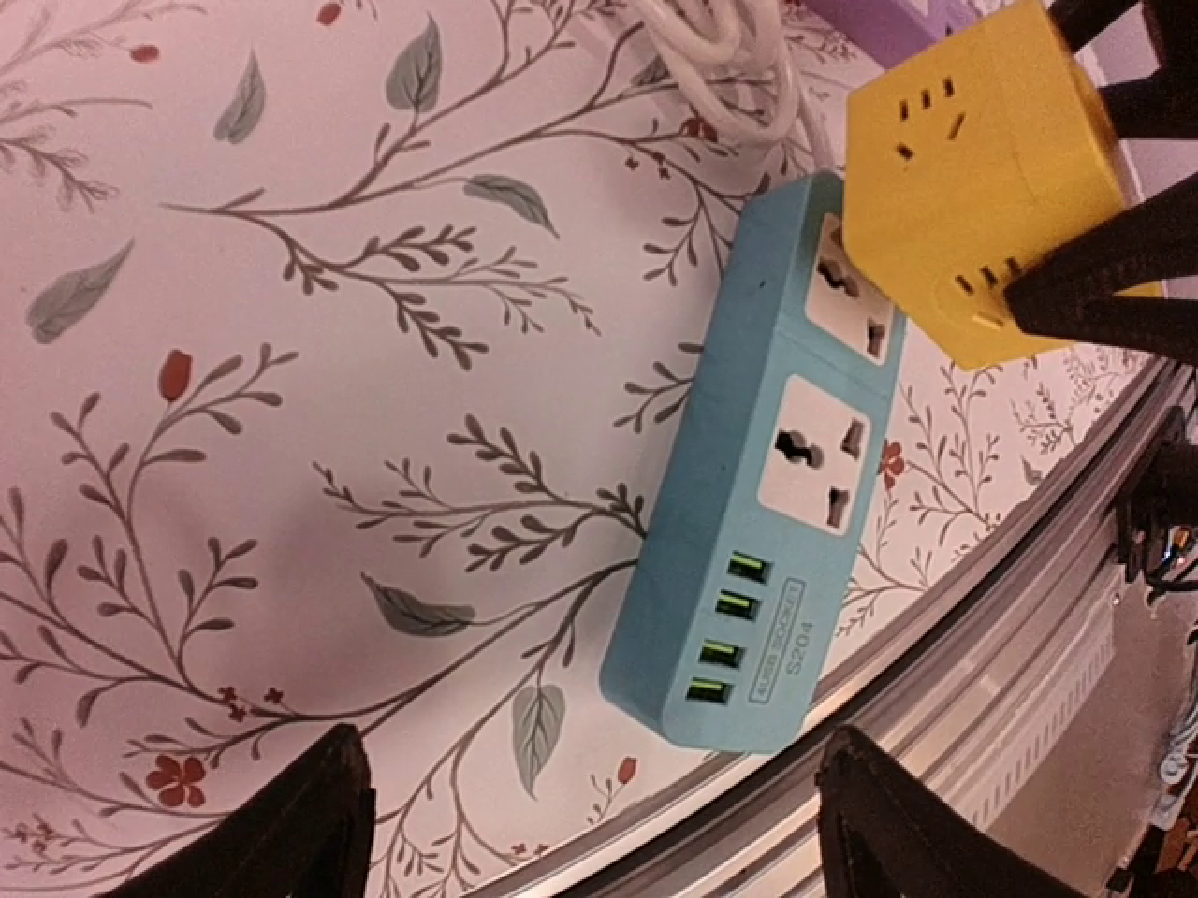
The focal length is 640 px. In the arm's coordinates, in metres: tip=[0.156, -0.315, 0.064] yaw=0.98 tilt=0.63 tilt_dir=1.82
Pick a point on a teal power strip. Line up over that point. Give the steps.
Teal power strip: at (725, 627)
Going straight down, the gripper lands at: (483, 657)
Gap right in the picture: about 0.049 m
Gap up in the picture: about 0.009 m
Picture right, in the arm's axes = (cos(yaw), sin(yaw)) = (cos(0.98), sin(0.98)) = (0.557, 0.830)
Picture up, in the arm's axes = (-sin(yaw), cos(yaw)) = (-0.830, 0.557)
Move = gap right * picture right + gap up * picture up = 0.049 * (0.557, 0.830) + 0.009 * (-0.830, 0.557) = (0.020, 0.046) m
Target = tip + move = (0.156, -0.315) + (0.020, 0.046) = (0.176, -0.269) m
Length of the move = sqrt(0.020^2 + 0.046^2) = 0.050 m
Lined up to begin with (within 0.02 m)? 0.050 >= 0.02, so no
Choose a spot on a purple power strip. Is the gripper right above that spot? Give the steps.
Purple power strip: at (891, 28)
Going straight down, the gripper lands at: (483, 657)
Gap right in the picture: about 0.151 m
Gap up in the picture: about 0.218 m
Picture right, in the arm's axes = (cos(yaw), sin(yaw)) = (cos(0.98), sin(0.98)) = (0.557, 0.830)
Picture up, in the arm's axes = (-sin(yaw), cos(yaw)) = (-0.830, 0.557)
Move = gap right * picture right + gap up * picture up = 0.151 * (0.557, 0.830) + 0.218 * (-0.830, 0.557) = (-0.097, 0.247) m
Target = tip + move = (0.156, -0.315) + (-0.097, 0.247) = (0.059, -0.068) m
Length of the move = sqrt((-0.097)^2 + 0.247^2) = 0.265 m
Lined up (within 0.02 m)? 0.265 >= 0.02, so no
